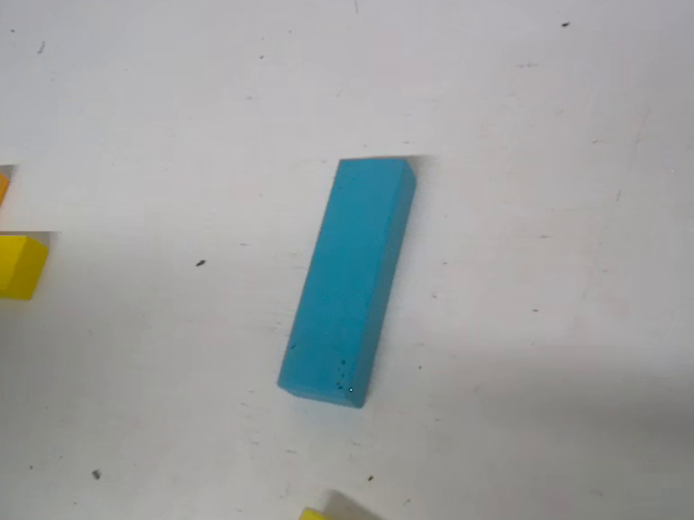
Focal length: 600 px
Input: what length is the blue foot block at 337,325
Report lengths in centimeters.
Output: 9.1 centimeters.
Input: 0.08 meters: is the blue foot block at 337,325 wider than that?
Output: Nope.
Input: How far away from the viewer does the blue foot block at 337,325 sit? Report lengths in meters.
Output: Roughly 0.216 meters from the viewpoint.
